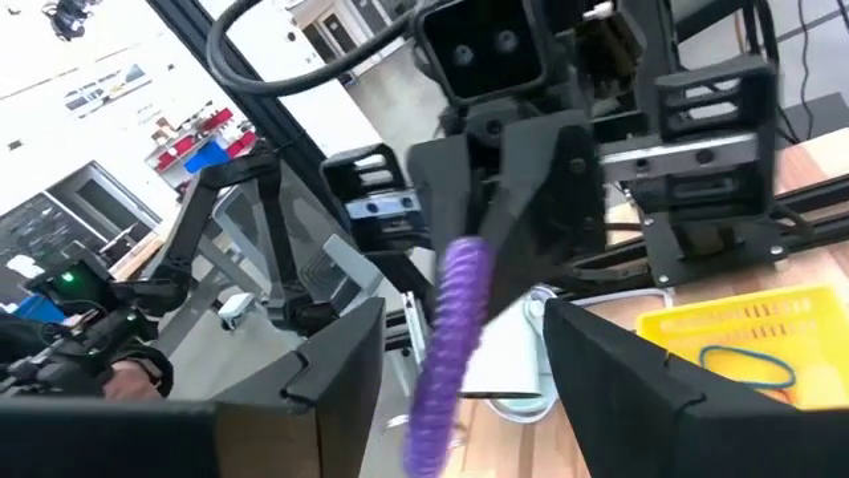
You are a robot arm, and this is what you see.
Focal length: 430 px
(1) I need to point straight at the yellow basket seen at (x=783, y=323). How much left/right, how much up/down?
A. left by 0.307 metres, up by 0.145 metres
B. left by 0.307 metres, down by 0.145 metres
C. right by 0.307 metres, up by 0.145 metres
D. right by 0.307 metres, down by 0.145 metres
Solution: D. right by 0.307 metres, down by 0.145 metres
(2) Depth of the yellow basket from the viewer?
A. 0.227 metres
B. 0.378 metres
Solution: B. 0.378 metres
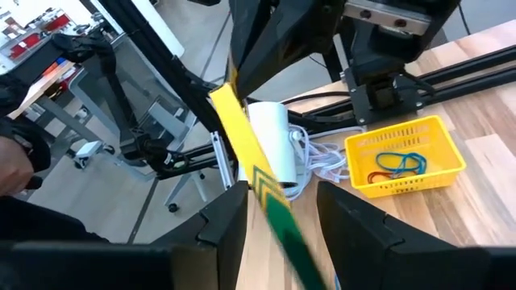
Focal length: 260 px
(3) Depth of the white cylinder seen at (x=268, y=112) from the viewer?
A. 0.891 metres
B. 0.471 metres
C. 1.687 metres
D. 3.193 metres
Solution: B. 0.471 metres
